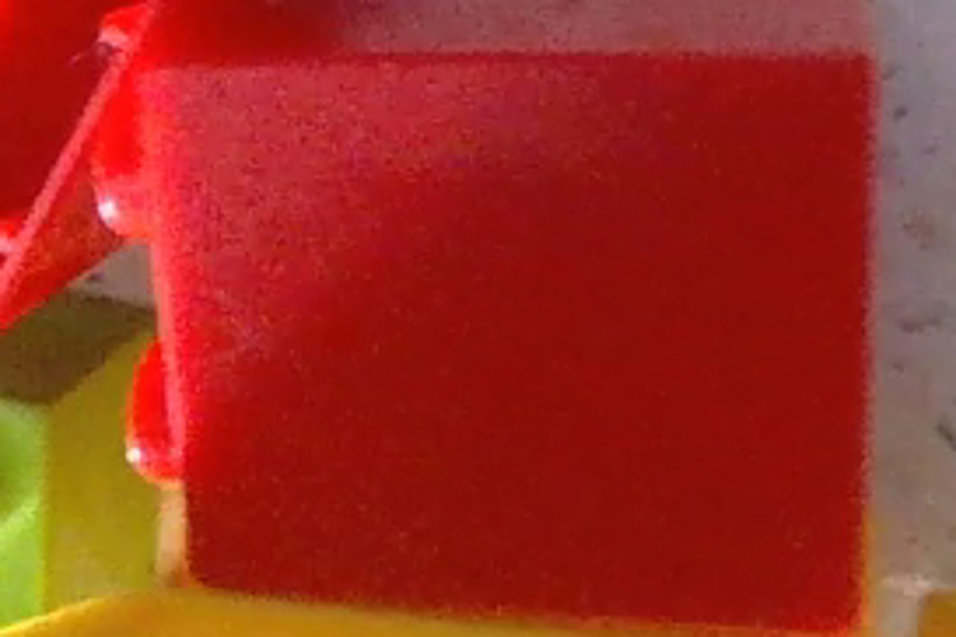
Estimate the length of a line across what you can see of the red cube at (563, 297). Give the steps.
Physical size ≈ 3.8 cm
Endpoints: (155, 287), (869, 305)
Size in the image = √((869 - 155)² + (305 - 287)²) = 714 px
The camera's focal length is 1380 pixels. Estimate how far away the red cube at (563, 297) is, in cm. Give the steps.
Depth = focal length × physical size / size in the image = 1380 × 3.8 / 714 = 7.3 cm
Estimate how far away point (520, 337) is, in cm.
7.2
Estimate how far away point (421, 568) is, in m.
0.076
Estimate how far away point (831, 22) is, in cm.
7.5
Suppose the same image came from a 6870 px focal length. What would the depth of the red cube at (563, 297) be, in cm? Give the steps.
Depth = focal length × physical size / size in the image = 6870 × 3.8 / 714 = 36.6 cm
